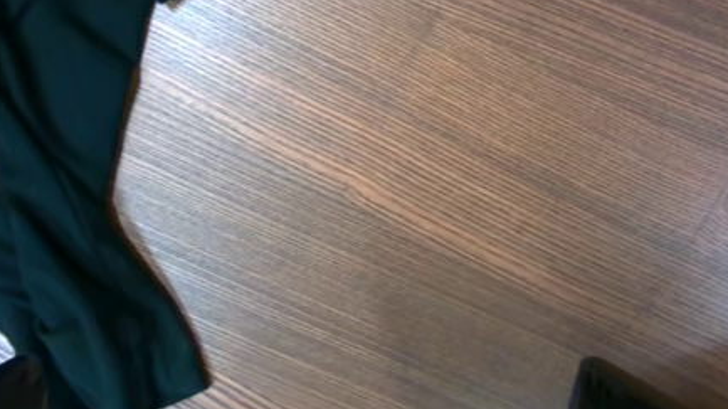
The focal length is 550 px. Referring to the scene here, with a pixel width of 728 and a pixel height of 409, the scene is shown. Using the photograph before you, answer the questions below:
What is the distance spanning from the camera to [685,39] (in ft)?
0.872

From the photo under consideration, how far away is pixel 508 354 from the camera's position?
296 mm

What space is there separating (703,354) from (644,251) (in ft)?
0.206

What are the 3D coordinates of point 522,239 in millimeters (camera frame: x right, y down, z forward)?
(79, 18, 284)

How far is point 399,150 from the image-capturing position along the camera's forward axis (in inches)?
10.88

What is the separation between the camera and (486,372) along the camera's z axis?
29.8 cm

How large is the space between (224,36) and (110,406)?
197 mm

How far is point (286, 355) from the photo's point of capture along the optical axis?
11.73 inches

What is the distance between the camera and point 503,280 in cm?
28.8

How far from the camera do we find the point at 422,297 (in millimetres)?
290

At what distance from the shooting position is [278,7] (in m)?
0.264

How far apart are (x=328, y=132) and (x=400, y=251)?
2.82 inches

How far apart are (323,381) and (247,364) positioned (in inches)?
1.68

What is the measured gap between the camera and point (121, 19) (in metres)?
0.260

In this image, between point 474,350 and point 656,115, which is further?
point 474,350

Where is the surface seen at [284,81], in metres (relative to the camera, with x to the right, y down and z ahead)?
(-0.040, -0.062, 0.270)

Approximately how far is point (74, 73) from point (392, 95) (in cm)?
16.0

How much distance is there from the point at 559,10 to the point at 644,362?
183mm

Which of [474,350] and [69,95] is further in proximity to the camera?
[474,350]

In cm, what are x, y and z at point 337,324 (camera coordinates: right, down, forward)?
(-1.5, 6.4, 29.4)
